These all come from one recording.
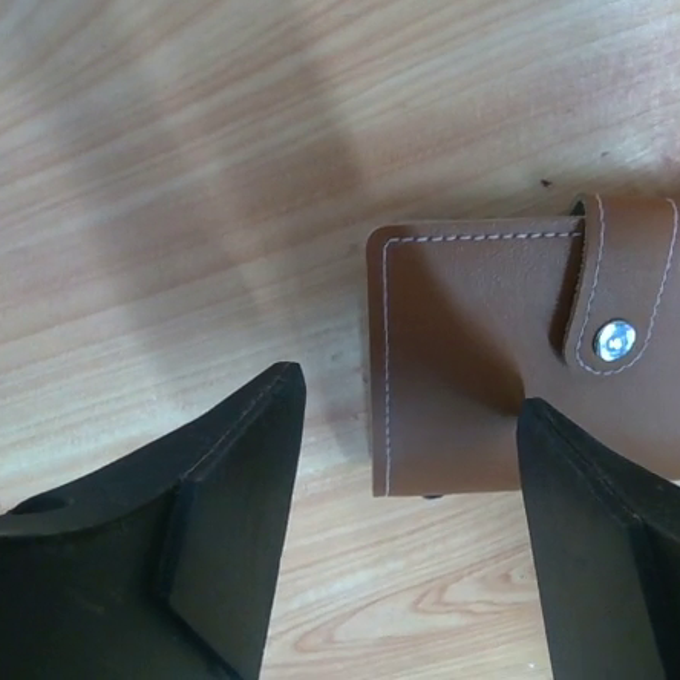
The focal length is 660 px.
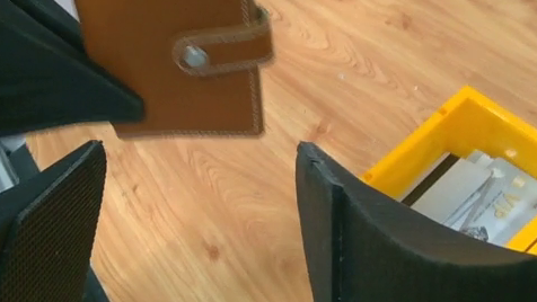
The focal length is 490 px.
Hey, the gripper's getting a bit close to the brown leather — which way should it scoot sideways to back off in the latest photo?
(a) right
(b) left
a
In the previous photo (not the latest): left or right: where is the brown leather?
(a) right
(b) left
a
